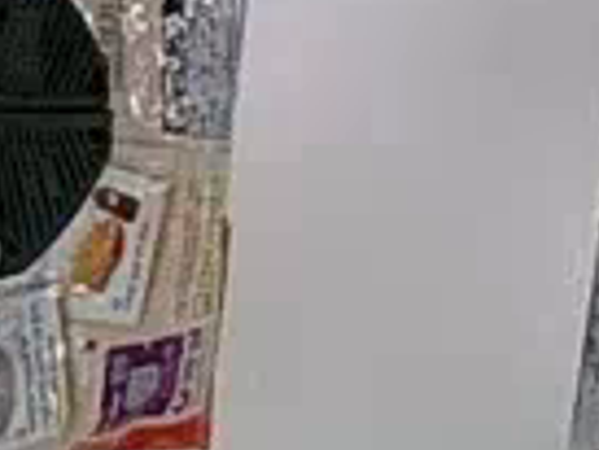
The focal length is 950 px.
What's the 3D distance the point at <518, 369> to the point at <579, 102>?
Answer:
154 millimetres
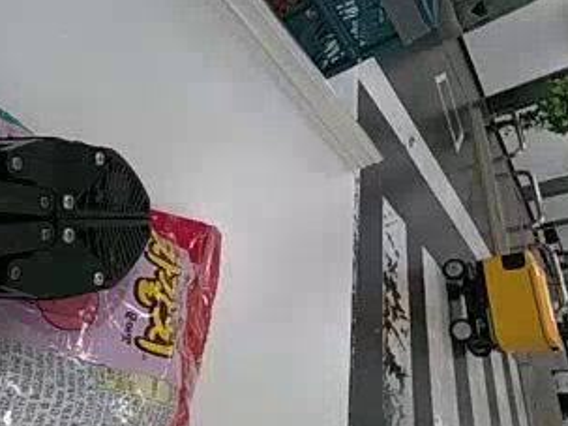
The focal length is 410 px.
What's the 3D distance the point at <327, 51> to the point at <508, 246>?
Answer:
6927 millimetres
